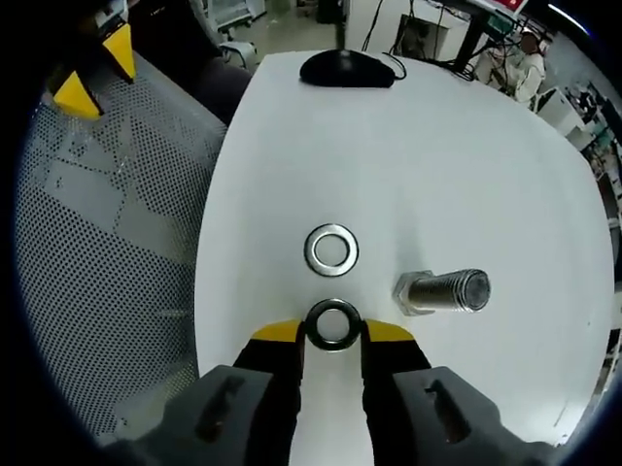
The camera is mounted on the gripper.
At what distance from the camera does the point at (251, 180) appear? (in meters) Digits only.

0.16

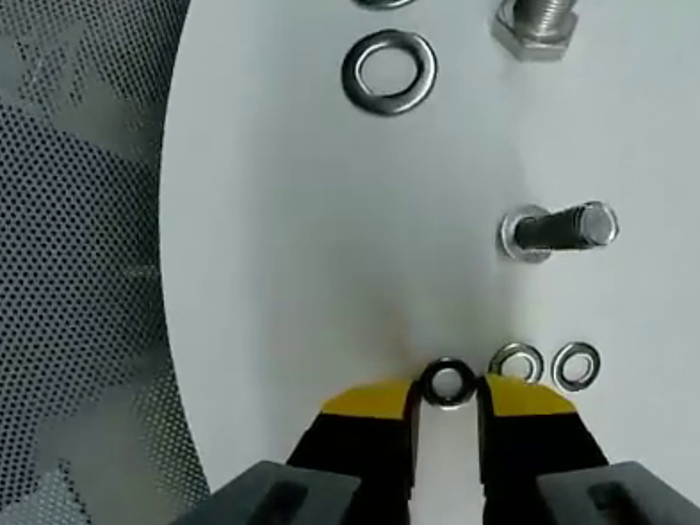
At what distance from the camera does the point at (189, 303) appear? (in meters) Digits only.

0.14

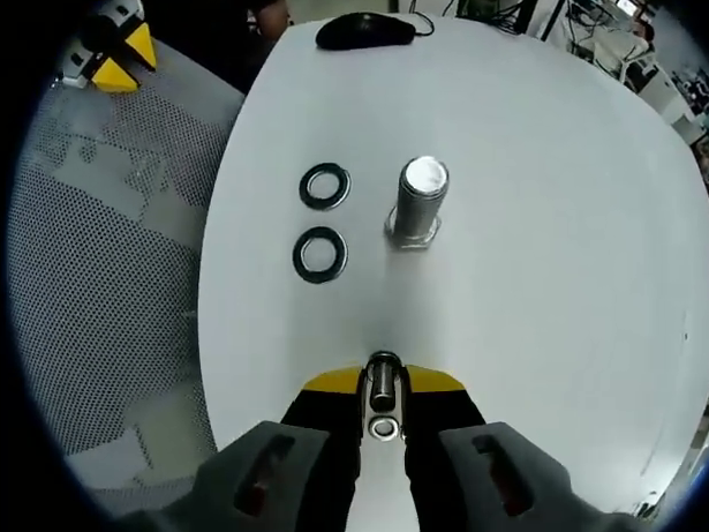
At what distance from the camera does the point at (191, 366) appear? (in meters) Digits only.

0.18

